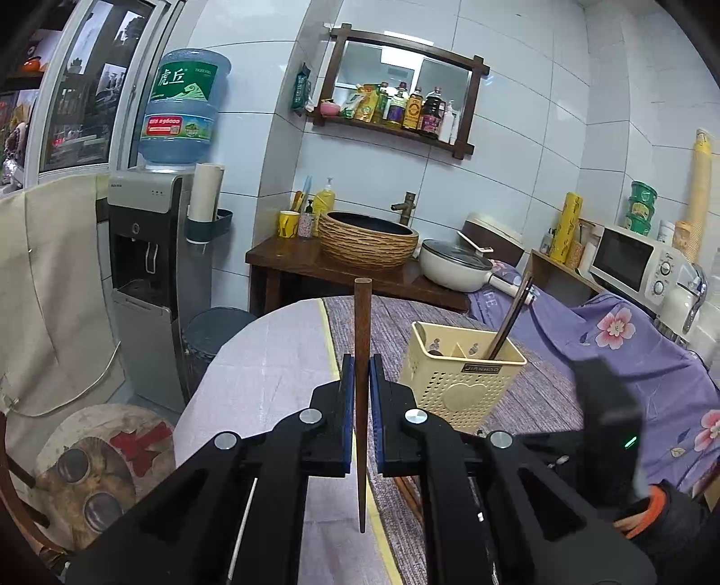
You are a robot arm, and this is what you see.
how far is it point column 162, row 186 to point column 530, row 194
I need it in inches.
61.1 inches

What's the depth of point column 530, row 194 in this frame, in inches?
46.1 inches

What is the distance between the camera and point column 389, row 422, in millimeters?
77 millimeters

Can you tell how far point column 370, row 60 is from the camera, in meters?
0.971 meters

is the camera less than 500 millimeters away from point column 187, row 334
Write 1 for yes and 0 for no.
0

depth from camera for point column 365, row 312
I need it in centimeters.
11.0 centimeters

